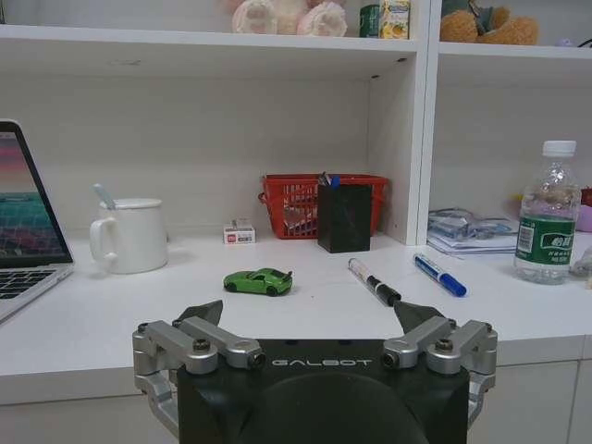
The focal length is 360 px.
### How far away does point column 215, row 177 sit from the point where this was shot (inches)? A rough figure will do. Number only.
32

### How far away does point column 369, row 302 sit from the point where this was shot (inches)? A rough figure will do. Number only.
16

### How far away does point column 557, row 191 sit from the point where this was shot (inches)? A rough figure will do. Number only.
17

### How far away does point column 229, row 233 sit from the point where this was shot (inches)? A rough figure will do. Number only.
26

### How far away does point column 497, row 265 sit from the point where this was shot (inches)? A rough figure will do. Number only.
21

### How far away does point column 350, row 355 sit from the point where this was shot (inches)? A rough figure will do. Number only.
5

